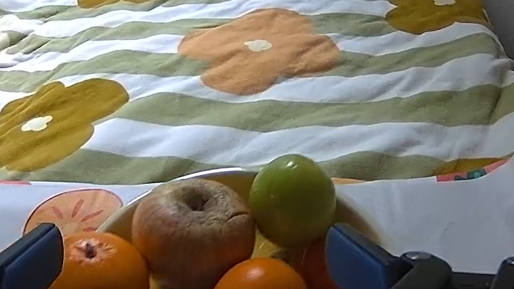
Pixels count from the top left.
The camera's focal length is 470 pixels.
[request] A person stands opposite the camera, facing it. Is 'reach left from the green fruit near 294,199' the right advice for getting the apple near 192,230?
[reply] No
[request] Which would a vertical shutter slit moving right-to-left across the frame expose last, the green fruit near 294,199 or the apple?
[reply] The apple
